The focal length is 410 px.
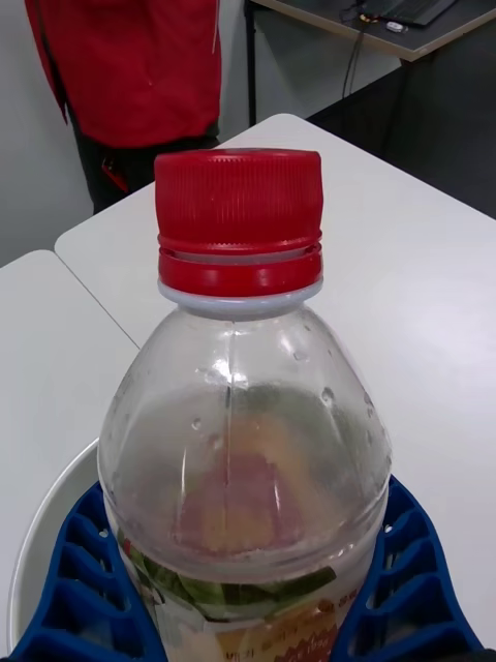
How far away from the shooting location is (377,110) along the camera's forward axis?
241.7 cm

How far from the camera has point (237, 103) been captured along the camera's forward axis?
1949 millimetres

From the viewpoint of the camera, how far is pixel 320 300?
2.046 feet

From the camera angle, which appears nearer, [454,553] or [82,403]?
[454,553]

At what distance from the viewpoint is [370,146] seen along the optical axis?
87.01 inches

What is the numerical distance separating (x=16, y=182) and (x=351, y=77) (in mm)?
1953

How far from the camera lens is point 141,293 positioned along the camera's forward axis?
64.8 cm

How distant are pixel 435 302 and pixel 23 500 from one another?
621 millimetres

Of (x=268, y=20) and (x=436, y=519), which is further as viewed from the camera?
(x=268, y=20)

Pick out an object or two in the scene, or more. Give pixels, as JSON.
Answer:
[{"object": "red cap", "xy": [238, 230]}]

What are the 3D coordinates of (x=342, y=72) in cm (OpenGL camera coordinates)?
(55.9, 147.8, -227.2)

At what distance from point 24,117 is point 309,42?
1433mm

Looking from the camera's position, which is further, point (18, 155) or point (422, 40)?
point (18, 155)

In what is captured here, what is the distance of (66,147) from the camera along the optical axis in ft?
5.021

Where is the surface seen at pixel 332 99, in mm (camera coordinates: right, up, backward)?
(520, 1376, -2364)

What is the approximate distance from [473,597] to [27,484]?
1.683 ft

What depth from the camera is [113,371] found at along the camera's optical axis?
574 mm

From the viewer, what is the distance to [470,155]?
2118mm
